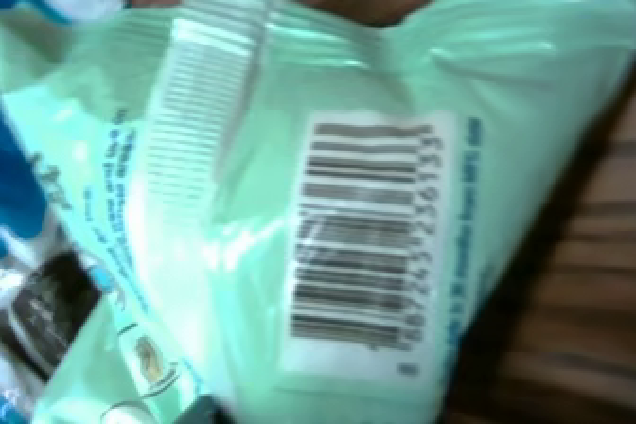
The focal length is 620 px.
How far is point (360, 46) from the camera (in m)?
0.083
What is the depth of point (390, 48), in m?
0.083
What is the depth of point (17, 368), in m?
0.149
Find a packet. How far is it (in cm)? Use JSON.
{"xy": [354, 152], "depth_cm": 7.4}
